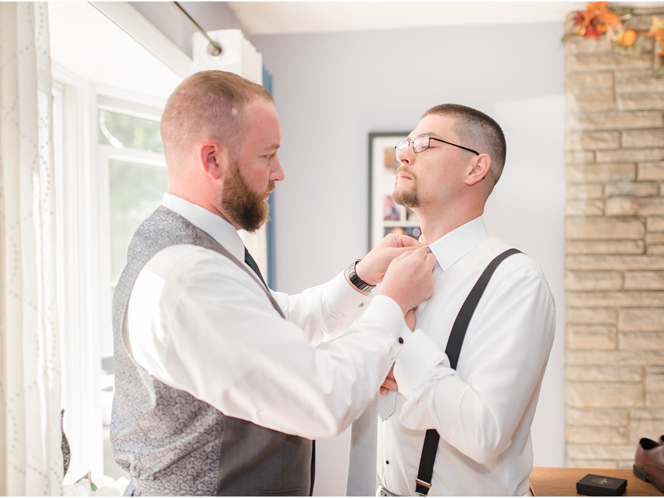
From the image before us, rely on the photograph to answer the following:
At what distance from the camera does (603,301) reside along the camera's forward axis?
11.3 feet

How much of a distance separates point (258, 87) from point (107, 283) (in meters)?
2.26

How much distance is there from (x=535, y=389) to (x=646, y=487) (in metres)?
1.35

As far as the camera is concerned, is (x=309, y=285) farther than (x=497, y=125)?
Yes

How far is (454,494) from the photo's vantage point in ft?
4.49

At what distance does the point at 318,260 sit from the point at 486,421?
2.75m

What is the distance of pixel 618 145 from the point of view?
344 cm

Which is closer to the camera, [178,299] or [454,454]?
[178,299]

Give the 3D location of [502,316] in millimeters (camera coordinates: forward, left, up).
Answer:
(1310, -400, -158)

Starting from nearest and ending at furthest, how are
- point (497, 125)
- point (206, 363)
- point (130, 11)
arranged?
point (206, 363)
point (497, 125)
point (130, 11)

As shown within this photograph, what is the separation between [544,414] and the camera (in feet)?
11.8

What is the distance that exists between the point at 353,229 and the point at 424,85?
107 cm

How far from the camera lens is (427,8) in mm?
3444

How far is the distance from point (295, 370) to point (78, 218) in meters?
2.42

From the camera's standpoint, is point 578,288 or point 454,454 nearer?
point 454,454

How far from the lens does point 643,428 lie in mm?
3378

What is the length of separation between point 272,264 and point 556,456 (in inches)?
87.1

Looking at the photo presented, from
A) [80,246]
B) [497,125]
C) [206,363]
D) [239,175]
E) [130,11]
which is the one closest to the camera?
[206,363]

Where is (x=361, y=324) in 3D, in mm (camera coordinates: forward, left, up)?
(1183, -63, -160)

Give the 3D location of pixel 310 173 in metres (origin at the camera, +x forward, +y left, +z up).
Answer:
(3.88, 0.15, 0.52)

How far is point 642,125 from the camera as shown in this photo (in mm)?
3411

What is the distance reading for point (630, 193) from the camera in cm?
343

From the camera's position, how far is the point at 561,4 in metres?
3.38
